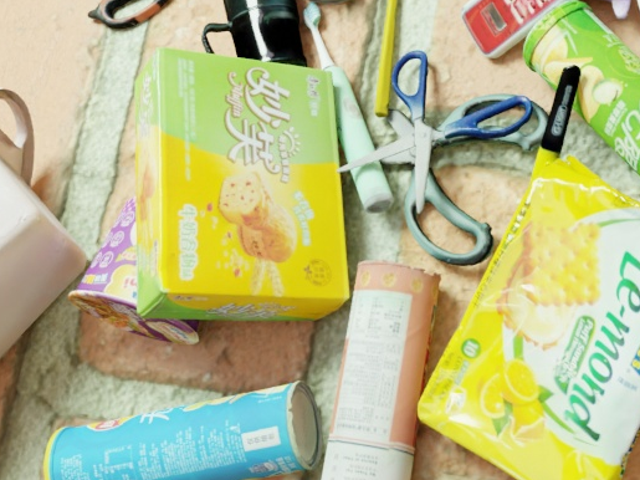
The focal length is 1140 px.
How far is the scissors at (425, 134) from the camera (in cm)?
95.4
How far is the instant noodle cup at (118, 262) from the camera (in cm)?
95.7
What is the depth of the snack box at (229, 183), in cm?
93.1
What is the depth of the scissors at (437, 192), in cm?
95.5
